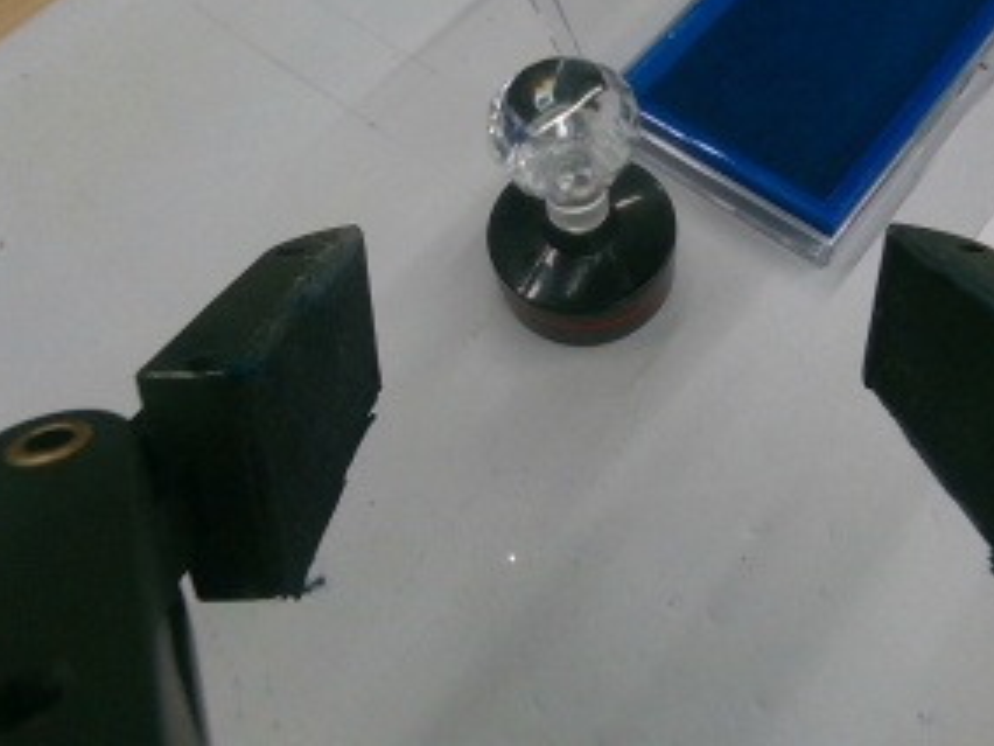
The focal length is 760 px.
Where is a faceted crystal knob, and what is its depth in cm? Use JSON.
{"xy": [561, 120], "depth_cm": 16.7}
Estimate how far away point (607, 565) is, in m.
0.192
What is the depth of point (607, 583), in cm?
19.0
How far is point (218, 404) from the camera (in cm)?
7.2
